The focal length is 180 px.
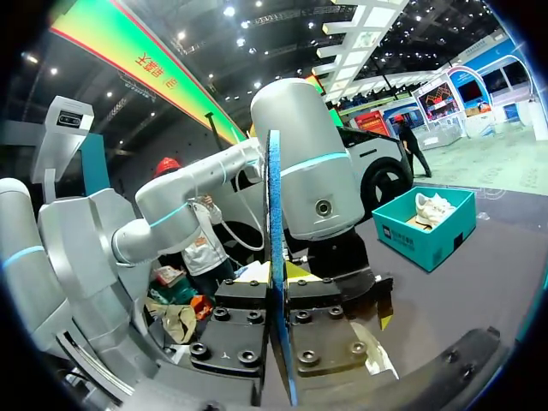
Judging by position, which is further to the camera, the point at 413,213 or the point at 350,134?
the point at 350,134

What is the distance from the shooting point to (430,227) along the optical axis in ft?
1.770

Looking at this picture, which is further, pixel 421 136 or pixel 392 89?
pixel 392 89

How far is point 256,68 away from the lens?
513.1 centimetres

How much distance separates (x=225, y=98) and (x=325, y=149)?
7.088 meters

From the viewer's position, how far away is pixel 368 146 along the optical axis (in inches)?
102.48

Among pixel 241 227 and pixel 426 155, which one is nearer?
pixel 241 227

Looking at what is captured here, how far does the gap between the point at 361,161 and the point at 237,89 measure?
537.9cm

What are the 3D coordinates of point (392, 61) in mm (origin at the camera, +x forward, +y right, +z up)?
(4937, 4921, 5827)

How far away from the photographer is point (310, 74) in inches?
229.38

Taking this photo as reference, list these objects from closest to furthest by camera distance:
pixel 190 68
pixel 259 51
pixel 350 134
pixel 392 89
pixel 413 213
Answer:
1. pixel 413 213
2. pixel 350 134
3. pixel 190 68
4. pixel 259 51
5. pixel 392 89

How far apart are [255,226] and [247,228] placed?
0.475 ft

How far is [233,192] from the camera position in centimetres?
275.1

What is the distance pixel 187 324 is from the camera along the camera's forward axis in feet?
4.220

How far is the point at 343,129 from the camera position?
8.710 feet

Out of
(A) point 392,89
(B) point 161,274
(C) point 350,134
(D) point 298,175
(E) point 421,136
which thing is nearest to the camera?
(D) point 298,175

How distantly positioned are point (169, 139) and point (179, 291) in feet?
19.017

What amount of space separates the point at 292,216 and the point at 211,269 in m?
1.343

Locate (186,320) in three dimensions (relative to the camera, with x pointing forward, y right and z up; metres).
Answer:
(1.320, -0.907, -1.226)

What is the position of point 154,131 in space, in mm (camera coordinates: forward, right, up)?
(5477, -4736, 2521)

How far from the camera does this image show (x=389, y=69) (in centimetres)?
548.3

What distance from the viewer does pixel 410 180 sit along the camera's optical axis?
2.647 m

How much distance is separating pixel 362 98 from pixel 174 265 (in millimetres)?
8707
